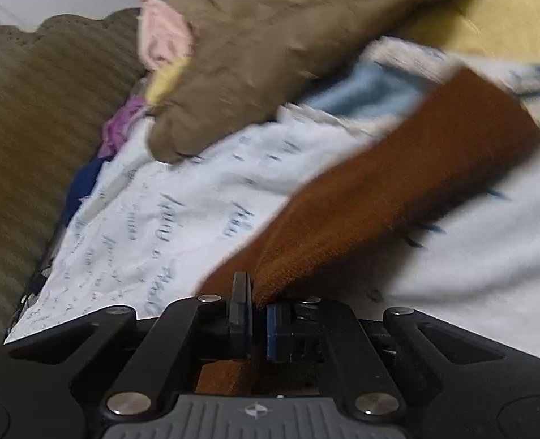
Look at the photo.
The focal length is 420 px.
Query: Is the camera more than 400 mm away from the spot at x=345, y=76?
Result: No.
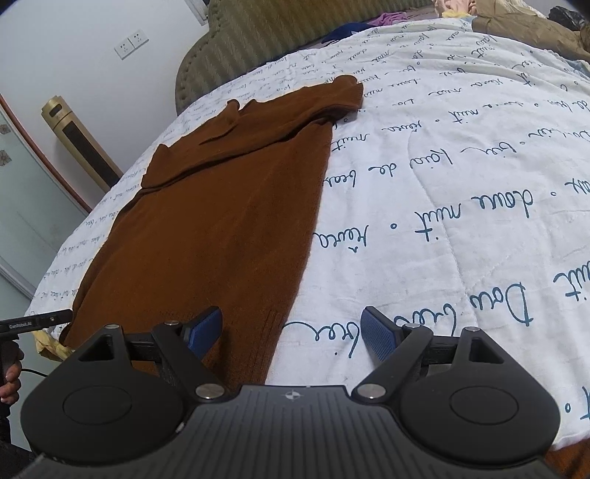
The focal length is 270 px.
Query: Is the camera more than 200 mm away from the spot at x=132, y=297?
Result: Yes.
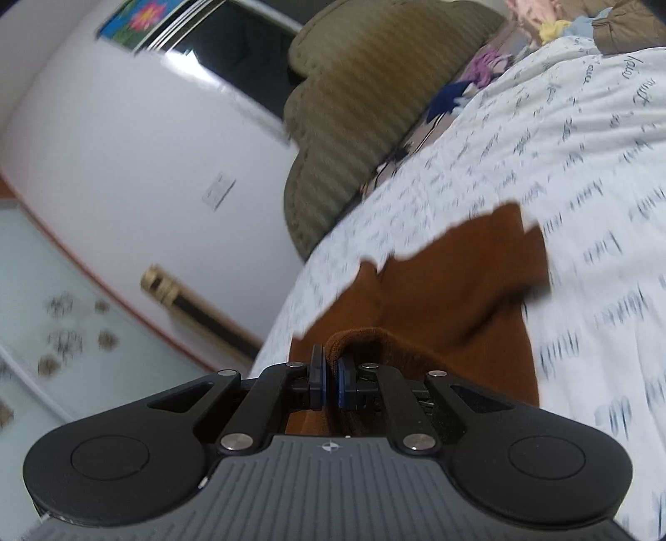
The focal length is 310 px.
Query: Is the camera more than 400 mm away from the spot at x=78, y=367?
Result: Yes.
